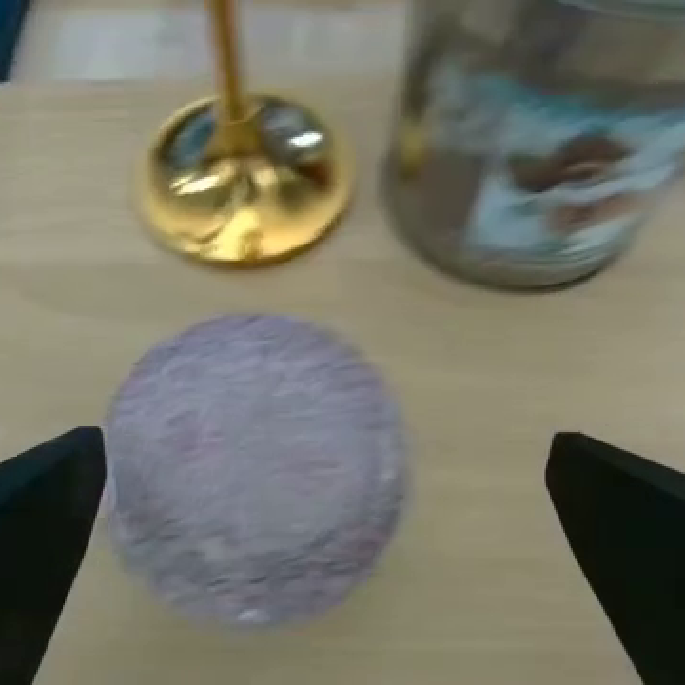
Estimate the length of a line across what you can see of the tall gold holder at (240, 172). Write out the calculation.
Physical span ~ 6.1 cm
Opposite edges: (174, 115), (349, 183)
Span in pixels = sqrt((349 - 174)**2 + (183 - 115)**2) = 188 px
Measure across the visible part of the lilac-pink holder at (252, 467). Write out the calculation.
Physical span ~ 6.1 cm
Opposite edges: (248, 314), (264, 625)
Span in pixels = sqrt((264 - 248)**2 + (625 - 314)**2) = 311 px
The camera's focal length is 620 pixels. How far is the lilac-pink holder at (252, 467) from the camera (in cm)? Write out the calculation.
Depth = focal length * physical span / span in pixels = 620 * 6.1 / 311 = 12.2 cm
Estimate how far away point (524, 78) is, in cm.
11.6
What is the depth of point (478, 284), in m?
0.177
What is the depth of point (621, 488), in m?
0.087
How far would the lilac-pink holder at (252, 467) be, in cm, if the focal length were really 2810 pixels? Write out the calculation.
Depth = focal length * physical span / span in pixels = 2810 * 6.1 / 311 = 55.1 cm
